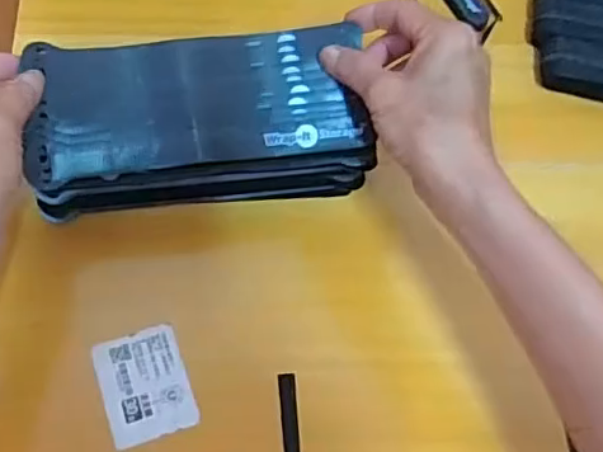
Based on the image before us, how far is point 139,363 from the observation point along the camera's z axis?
0.407m

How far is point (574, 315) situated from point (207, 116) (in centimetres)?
20.5

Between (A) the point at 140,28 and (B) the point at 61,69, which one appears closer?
(B) the point at 61,69

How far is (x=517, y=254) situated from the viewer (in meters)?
0.335

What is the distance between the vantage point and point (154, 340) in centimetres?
41.4

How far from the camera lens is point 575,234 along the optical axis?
567 mm

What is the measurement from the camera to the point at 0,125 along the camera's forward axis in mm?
315

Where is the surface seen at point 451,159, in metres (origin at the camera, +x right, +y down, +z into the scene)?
(0.069, -0.032, 0.344)

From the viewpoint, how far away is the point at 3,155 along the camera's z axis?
0.308 metres

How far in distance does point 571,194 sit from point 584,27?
12.4 centimetres

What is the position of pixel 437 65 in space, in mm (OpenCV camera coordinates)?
(67, -82, 363)

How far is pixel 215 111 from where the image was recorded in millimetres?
396

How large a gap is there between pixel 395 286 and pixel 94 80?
9.03 inches

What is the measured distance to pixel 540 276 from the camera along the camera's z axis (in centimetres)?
33.2

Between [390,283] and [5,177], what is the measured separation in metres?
0.259

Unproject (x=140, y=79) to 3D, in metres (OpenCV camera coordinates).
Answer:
(-0.095, -0.086, 0.400)

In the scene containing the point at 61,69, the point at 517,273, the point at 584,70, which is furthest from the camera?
the point at 584,70

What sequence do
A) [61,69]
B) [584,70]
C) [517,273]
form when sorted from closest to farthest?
[517,273] < [61,69] < [584,70]

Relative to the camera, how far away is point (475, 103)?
14.14 inches

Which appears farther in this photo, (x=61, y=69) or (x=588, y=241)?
(x=588, y=241)

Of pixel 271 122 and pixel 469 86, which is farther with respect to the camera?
pixel 271 122

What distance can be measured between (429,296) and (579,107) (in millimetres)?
211

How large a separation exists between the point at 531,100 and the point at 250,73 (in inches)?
10.46
